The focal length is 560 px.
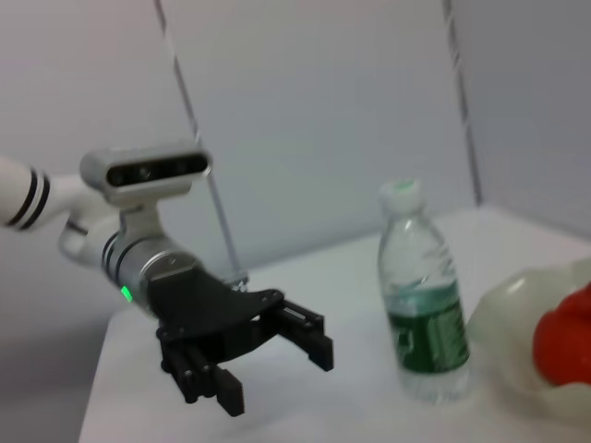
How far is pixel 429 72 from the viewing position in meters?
0.84

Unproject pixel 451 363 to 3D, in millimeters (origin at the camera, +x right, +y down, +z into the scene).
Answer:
(115, 108, 432)

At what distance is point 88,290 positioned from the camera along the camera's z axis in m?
0.83

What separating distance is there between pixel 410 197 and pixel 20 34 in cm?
59.6

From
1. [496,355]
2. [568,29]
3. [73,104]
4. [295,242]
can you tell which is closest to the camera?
[496,355]

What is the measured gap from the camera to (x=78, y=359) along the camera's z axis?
854mm

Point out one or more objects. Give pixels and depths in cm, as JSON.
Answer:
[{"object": "bottle", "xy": [420, 296], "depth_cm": 41.9}, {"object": "plate", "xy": [517, 314], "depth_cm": 47.9}]

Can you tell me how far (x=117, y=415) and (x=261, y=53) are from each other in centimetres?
51.0

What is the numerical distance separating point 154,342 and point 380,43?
52.1 cm

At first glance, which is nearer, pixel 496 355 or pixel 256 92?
pixel 496 355

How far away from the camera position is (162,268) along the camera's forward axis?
16.44 inches

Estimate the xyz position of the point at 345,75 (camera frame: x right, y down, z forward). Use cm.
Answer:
(6.5, -21.7, 82.3)

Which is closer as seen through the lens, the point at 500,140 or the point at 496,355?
the point at 496,355

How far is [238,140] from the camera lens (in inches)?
32.24

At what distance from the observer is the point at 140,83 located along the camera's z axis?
0.78 meters

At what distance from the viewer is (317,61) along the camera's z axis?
2.661 ft

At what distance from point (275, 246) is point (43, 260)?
13.15 inches

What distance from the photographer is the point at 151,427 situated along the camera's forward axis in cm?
50.3
